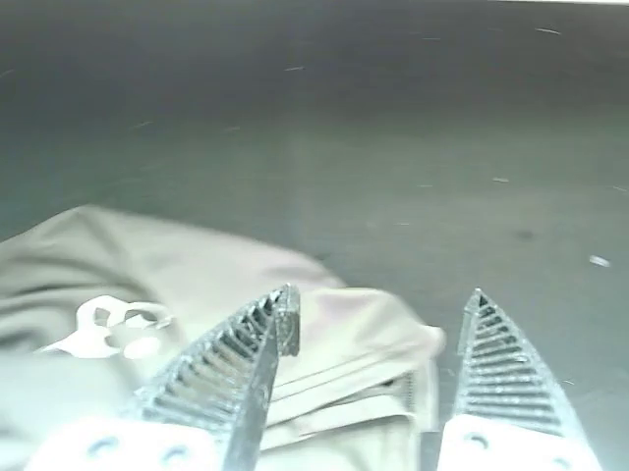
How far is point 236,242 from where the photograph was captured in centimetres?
29.0

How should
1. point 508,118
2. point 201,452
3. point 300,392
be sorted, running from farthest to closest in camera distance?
1. point 508,118
2. point 300,392
3. point 201,452

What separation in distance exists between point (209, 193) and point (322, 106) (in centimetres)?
10.2

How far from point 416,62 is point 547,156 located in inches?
4.61

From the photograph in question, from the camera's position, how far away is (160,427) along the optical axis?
3.10 inches

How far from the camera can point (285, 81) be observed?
1.053 feet

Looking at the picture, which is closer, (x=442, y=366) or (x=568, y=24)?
(x=442, y=366)

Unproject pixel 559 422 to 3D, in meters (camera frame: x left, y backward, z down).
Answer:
(-0.046, -0.082, 0.036)

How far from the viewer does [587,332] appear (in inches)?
11.58

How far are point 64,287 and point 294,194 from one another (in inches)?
6.09

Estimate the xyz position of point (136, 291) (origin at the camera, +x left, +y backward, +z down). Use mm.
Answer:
(108, -279, 39)

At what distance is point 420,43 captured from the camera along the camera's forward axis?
0.336 metres

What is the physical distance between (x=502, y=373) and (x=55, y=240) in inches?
10.84

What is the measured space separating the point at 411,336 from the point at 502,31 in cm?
24.4

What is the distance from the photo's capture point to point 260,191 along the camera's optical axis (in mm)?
300

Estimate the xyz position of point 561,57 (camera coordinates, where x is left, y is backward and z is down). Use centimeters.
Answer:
(-19.3, -34.3, -13.2)

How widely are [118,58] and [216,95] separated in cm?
7.4

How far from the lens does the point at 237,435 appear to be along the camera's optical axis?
8.4 cm

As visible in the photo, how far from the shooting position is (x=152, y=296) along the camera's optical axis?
278mm

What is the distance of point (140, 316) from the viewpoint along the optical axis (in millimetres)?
276

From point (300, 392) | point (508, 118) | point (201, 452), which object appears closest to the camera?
point (201, 452)

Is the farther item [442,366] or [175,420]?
[442,366]

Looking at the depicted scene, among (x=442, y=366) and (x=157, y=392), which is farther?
(x=442, y=366)
